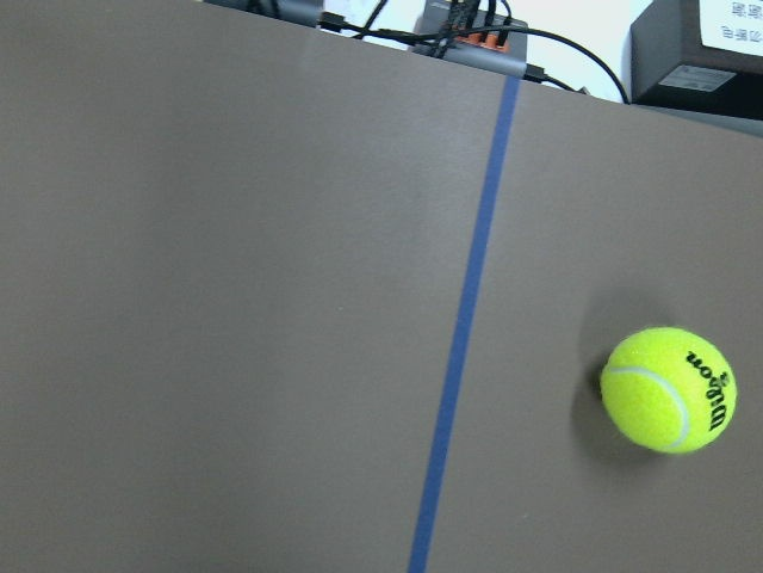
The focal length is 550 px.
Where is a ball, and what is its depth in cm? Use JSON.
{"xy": [669, 384], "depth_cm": 28.8}
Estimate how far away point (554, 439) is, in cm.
33.5
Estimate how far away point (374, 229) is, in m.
0.34
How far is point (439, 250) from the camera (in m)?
0.34
